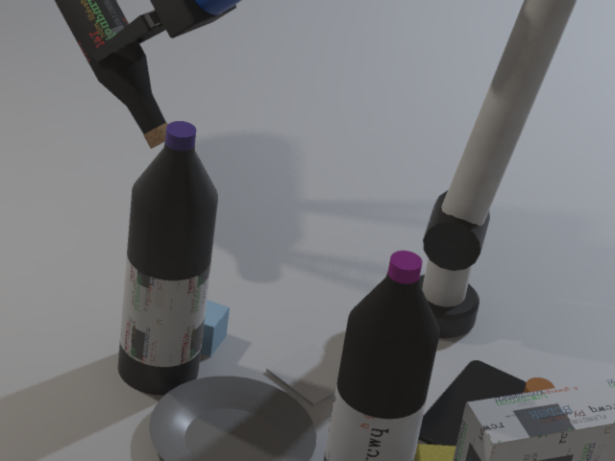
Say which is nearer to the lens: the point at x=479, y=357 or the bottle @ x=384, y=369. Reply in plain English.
Closer: the bottle @ x=384, y=369
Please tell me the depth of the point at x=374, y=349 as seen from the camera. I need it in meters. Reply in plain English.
About 1.71 m.
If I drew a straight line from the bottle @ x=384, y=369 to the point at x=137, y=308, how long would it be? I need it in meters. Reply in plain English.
0.32 m
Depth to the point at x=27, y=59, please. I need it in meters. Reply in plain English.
Depth: 2.49 m.
